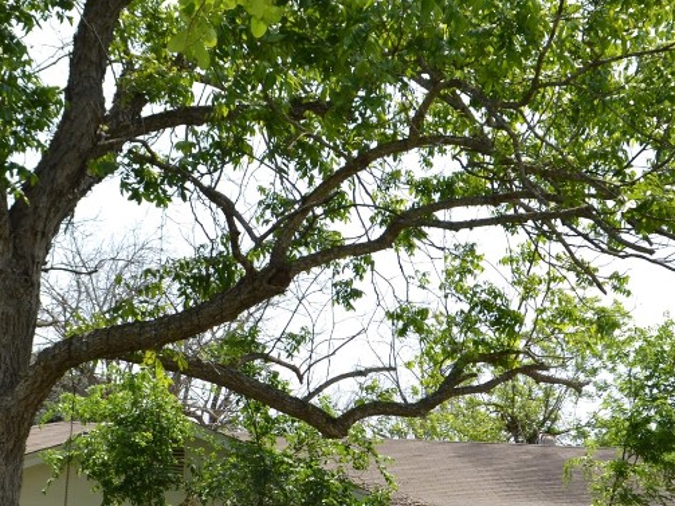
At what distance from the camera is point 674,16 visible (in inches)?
424

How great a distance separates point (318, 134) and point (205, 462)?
5.94 metres

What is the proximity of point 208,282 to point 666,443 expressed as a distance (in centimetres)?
650

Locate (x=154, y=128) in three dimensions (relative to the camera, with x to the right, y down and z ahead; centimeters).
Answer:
(-177, -120, 1220)

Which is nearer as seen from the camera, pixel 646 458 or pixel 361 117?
pixel 361 117

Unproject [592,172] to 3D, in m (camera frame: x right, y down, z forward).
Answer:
(2.25, -0.70, 11.16)

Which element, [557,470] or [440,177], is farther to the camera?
[557,470]

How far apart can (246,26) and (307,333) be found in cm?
458

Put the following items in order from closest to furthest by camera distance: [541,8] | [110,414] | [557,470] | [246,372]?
1. [541,8]
2. [246,372]
3. [110,414]
4. [557,470]

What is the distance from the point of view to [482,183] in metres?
12.6

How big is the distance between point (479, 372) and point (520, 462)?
9.67 meters

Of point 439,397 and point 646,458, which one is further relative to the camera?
point 646,458

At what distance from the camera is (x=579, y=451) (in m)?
21.8

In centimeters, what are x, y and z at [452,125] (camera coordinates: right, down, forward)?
(113, -124, 1241)

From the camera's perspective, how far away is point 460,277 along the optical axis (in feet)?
43.2

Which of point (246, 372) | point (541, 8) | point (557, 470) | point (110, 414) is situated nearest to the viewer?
point (541, 8)

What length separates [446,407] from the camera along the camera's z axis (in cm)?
3365

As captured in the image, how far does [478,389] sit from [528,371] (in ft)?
2.28

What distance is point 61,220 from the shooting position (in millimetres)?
12009

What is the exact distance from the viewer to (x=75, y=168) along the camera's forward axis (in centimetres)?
1175

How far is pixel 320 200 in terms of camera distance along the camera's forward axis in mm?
11155

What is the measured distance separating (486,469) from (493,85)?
1151 centimetres

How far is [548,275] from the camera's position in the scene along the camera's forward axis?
13.4 meters
